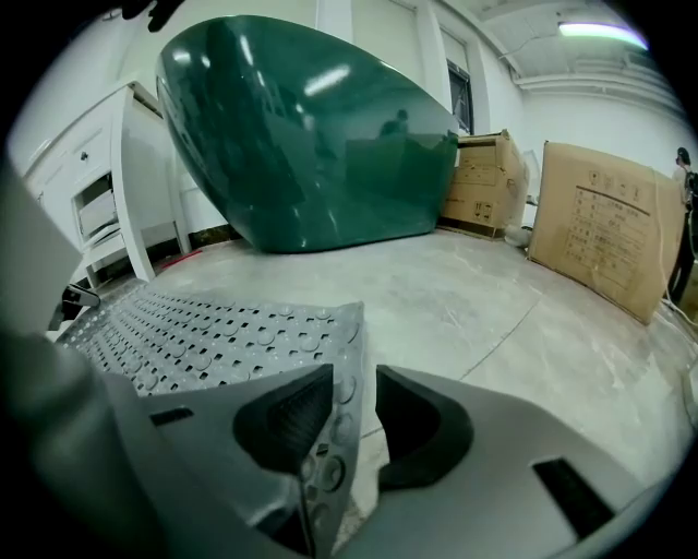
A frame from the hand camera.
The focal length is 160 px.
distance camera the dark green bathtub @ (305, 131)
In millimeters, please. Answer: 293 millimeters
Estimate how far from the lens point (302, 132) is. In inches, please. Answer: 11.5 inches
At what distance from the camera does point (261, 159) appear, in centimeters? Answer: 31.1 centimeters
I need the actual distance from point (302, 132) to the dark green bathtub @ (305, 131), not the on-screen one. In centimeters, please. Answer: 0.8 centimeters
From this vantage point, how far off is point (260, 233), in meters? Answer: 0.463 meters
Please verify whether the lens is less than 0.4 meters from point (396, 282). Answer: yep
